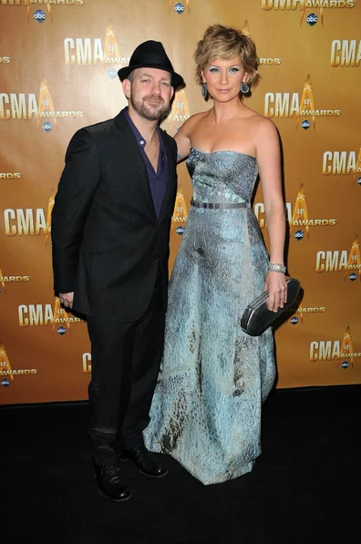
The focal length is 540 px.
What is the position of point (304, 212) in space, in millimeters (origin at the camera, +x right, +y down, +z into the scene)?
(820, -394, 3566)

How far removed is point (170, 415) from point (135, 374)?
1.03 feet

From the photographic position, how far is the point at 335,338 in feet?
12.5

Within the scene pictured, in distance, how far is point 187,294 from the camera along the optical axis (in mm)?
2838

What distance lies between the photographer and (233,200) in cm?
263

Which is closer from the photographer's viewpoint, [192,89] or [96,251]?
[96,251]

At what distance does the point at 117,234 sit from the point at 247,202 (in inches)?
26.4

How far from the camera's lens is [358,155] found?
11.5 ft

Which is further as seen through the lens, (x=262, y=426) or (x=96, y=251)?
(x=262, y=426)

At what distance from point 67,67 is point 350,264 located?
7.36 feet

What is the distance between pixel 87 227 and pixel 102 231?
9cm

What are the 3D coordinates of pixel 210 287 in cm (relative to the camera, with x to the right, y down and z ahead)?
(15, 8, 275)

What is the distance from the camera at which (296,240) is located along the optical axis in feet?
11.9

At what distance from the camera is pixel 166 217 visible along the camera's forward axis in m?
2.69

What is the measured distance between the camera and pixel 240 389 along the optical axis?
108 inches

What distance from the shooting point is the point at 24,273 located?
11.4ft

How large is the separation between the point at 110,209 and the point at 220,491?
5.07ft

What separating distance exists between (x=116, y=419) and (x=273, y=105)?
2.12 m

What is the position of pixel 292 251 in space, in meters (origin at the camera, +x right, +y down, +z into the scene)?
(0.76, -0.14, 3.64)

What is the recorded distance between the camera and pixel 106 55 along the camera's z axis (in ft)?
10.5

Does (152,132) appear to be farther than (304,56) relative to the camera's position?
No
